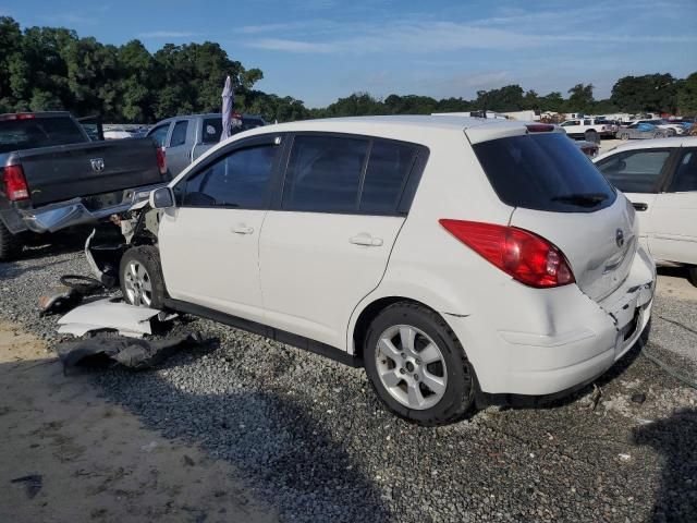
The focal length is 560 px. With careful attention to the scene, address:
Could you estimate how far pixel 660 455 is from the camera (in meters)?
2.96

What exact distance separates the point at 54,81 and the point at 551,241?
5071cm

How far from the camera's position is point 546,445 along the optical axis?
10.2ft

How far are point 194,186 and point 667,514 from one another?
3.69m

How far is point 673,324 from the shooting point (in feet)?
15.8

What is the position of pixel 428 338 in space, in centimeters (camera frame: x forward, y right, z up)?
(306, 43, -42)

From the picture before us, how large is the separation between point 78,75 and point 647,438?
52.4 meters

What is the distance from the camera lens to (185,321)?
512 cm

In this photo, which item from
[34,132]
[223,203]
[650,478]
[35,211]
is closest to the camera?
[650,478]

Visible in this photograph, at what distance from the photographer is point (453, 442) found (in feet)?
10.3

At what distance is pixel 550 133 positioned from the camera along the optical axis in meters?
3.55

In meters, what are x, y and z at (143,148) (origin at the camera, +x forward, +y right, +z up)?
(7.84, -2.86, 1.57)

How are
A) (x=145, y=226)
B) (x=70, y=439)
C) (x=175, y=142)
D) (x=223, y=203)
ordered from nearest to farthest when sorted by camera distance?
(x=70, y=439), (x=223, y=203), (x=145, y=226), (x=175, y=142)

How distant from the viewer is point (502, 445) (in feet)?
10.2

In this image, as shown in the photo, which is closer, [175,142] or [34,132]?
[34,132]

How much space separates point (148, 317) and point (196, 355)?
61 cm

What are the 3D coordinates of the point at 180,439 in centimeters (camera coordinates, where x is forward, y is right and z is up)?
(324, -97, -102)

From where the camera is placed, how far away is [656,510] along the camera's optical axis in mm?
2559

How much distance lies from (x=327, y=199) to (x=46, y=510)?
7.20ft

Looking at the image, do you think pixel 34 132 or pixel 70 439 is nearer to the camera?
pixel 70 439

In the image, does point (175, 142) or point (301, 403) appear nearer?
point (301, 403)

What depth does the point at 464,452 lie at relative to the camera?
10.0 ft

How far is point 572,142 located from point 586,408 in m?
1.72
